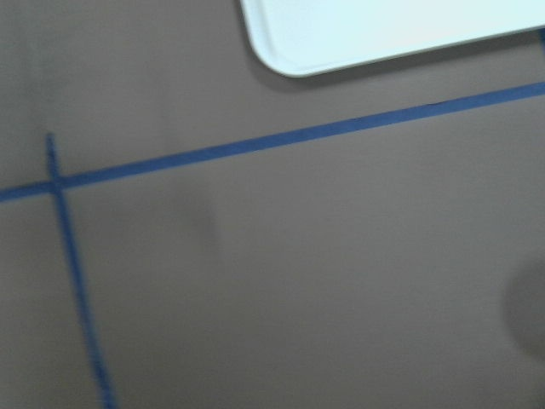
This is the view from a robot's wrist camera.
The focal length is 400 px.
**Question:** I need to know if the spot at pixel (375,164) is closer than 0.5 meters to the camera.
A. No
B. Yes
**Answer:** B

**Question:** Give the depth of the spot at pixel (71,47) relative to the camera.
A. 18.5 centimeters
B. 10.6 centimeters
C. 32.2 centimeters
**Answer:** C

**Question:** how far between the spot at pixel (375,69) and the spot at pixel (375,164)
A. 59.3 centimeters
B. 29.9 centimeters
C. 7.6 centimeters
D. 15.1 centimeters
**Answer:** C

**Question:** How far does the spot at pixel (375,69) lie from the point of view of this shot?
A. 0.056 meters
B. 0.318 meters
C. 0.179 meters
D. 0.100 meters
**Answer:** B

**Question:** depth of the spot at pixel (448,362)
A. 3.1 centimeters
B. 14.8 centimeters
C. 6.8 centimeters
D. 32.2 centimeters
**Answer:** D

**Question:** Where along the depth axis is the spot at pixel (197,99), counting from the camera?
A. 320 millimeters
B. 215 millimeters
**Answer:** A

